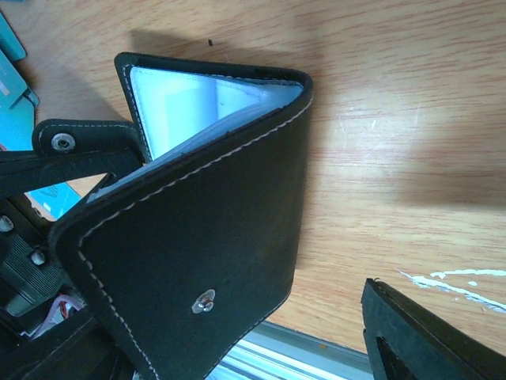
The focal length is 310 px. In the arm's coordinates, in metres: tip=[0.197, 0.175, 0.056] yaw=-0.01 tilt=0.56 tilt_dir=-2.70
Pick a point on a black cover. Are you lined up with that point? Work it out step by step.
Black cover: pixel (209, 221)
Where the gripper would land: (273, 264)
Error right in the picture ≈ -0.008 m
Error up in the picture ≈ 0.034 m
Picture right, in the arm's axes = (cos(yaw), sin(yaw)) = (cos(-0.01), sin(-0.01)) = (1.000, -0.010)
Picture up, in the arm's axes = (-sin(yaw), cos(yaw)) = (0.010, 1.000)
Move = error right × picture right + error up × picture up = -0.008 × (1.000, -0.010) + 0.034 × (0.010, 1.000) = (-0.008, 0.034) m
Target = tip + move = (0.197, 0.175) + (-0.008, 0.034) = (0.189, 0.209) m
Length of the move = √((-0.008)² + 0.034²) = 0.035 m
Lined up (within 0.02 m)? 0.035 ≥ 0.02, so no
